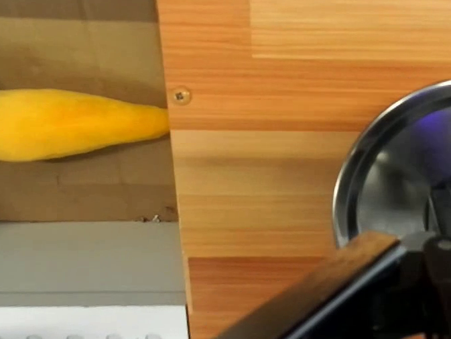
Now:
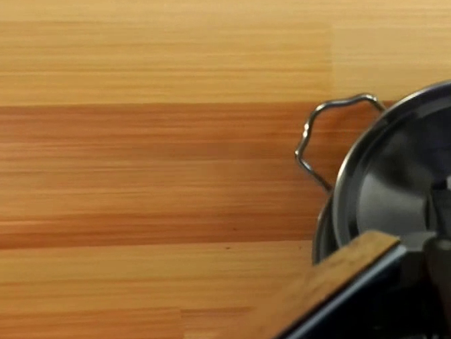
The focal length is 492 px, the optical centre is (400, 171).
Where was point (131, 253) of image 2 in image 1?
out of view
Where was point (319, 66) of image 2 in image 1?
out of view
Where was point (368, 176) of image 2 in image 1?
moved
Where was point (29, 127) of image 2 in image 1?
hidden
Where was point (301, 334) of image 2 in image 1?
on the gripper
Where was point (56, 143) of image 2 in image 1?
hidden
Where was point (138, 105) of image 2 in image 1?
hidden
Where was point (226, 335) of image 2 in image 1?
on the gripper
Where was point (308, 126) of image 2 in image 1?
out of view
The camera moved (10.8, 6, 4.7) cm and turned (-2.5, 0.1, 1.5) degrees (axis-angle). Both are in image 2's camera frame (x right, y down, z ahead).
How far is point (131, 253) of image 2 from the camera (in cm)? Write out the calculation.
Same point in image 1: out of view, so can't triangulate
Estimated depth ≈ 21.0 cm
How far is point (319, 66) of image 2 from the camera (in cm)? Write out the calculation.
Same point in image 1: out of view, so can't triangulate
Estimated depth ≈ 19.1 cm
